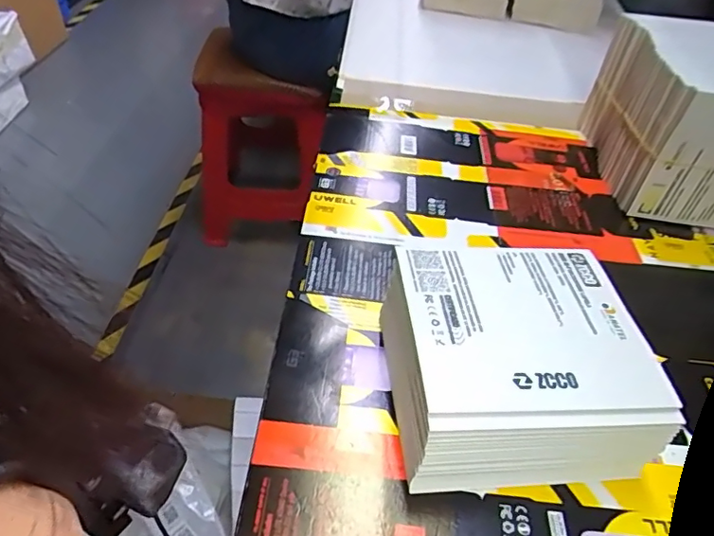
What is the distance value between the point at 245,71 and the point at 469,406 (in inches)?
47.56

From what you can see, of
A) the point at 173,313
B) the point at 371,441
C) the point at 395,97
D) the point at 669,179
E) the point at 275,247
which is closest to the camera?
the point at 371,441

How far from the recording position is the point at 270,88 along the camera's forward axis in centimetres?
126.8

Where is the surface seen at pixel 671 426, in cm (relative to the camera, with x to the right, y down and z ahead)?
(14.8, 7.4, 25.9)

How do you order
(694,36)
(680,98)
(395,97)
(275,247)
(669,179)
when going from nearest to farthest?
(680,98)
(669,179)
(694,36)
(395,97)
(275,247)

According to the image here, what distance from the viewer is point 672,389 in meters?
0.260

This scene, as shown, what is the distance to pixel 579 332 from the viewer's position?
285 millimetres

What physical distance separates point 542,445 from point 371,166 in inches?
11.38

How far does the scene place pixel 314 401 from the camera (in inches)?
11.94

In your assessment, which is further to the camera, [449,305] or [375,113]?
[375,113]

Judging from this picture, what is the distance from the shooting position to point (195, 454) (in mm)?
723

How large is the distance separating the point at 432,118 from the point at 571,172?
5.63 inches

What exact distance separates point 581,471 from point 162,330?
3.810ft

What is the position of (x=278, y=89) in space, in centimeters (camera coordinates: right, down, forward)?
(-17.9, -40.9, 126.4)

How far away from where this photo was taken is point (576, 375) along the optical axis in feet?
0.867

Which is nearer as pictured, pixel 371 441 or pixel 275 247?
pixel 371 441

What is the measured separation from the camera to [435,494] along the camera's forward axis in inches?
10.65

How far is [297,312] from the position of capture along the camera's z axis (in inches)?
13.69

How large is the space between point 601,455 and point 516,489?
0.045m

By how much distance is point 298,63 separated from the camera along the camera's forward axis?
1.206 m

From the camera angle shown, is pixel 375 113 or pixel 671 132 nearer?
pixel 671 132

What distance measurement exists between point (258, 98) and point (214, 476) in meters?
0.872

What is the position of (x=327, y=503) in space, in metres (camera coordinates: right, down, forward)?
(-0.014, 0.112, 0.262)
